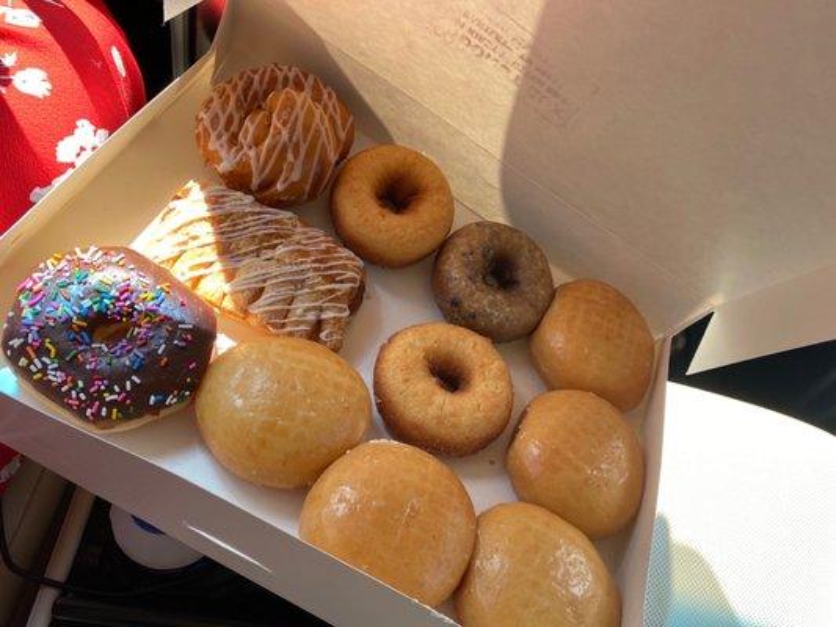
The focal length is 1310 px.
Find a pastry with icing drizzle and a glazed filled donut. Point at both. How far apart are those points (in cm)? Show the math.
Pastry with icing drizzle: pixel (258, 262), depth ≈ 72.8 cm
Glazed filled donut: pixel (394, 518), depth ≈ 63.9 cm
Gap in the image plane ≈ 15.0 cm
Depth gap = 72.8 − 63.9 = 8.9 cm
Total distance = √(gap in the image plane² + depth gap²) = √(15.0² + 8.9²) = 17.4 cm
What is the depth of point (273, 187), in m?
0.748
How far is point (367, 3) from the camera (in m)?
0.718
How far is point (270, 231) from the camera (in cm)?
73.7
